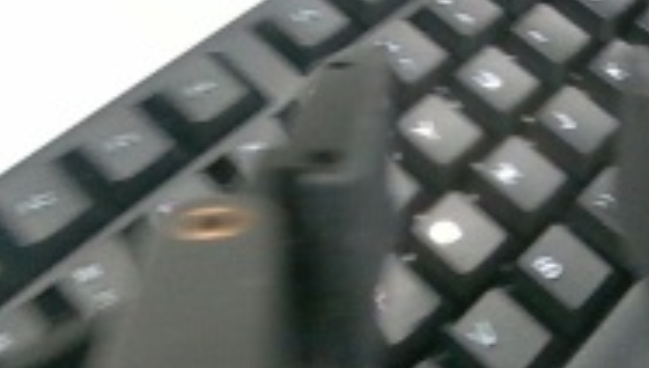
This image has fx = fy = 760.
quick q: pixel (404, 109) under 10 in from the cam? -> Yes
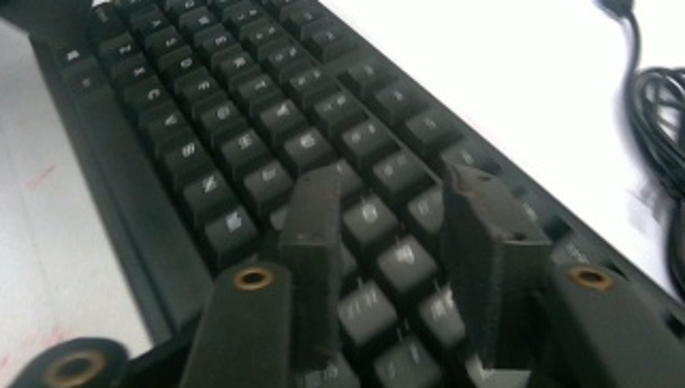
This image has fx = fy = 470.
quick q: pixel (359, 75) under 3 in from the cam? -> No
